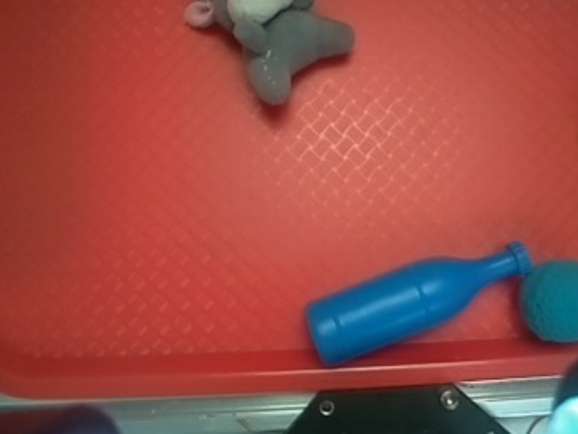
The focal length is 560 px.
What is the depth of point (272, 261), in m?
0.290
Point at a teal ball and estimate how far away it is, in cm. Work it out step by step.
Pixel: (565, 300)
Opposite edges: (564, 260), (564, 343)
Size in the image = 343 - 260 = 83 px
True size ≈ 4.0 cm
Depth = focal length * true size / size in the image = 560 * 4.0 / 83 = 27.0 cm
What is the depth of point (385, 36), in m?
0.298
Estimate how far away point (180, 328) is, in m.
0.288
